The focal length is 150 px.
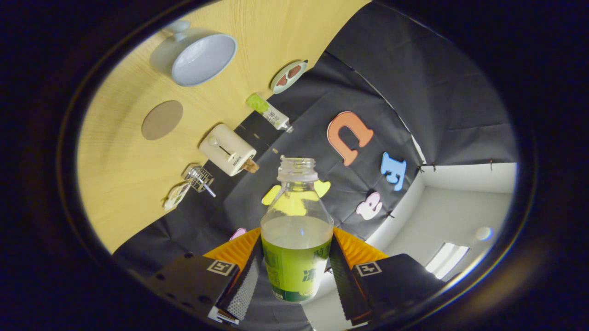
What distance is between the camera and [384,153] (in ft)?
2.960

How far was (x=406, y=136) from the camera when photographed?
2.983 ft

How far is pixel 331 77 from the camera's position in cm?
68.2

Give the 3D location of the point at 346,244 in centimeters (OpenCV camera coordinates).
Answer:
(3.8, 7.0, 9.9)

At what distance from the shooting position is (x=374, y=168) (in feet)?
2.999

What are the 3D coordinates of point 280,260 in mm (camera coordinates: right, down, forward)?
(-15, 85, 96)

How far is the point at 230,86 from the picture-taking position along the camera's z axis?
13.51 inches

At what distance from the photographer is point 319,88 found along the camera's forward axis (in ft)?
2.273

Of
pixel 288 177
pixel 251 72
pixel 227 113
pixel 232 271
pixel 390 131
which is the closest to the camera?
pixel 232 271

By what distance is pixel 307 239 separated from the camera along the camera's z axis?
96 millimetres

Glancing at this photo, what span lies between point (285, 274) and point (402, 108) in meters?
1.130

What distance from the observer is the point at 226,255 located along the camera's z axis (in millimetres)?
79

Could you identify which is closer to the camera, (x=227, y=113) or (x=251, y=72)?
(x=251, y=72)

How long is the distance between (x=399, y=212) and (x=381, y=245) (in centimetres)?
42.0

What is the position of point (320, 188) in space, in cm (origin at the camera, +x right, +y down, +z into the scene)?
(12.3, 13.3, 84.2)

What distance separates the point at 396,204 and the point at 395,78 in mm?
1143

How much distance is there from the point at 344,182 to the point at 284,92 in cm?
68.9

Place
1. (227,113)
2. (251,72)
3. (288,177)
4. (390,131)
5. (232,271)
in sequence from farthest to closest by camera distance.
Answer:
(390,131)
(227,113)
(251,72)
(288,177)
(232,271)

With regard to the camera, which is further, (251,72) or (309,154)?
(309,154)

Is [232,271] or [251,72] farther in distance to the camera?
[251,72]

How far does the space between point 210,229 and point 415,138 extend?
5.401 feet

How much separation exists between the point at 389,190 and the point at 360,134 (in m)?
0.582

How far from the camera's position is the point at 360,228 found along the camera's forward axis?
1.026 metres
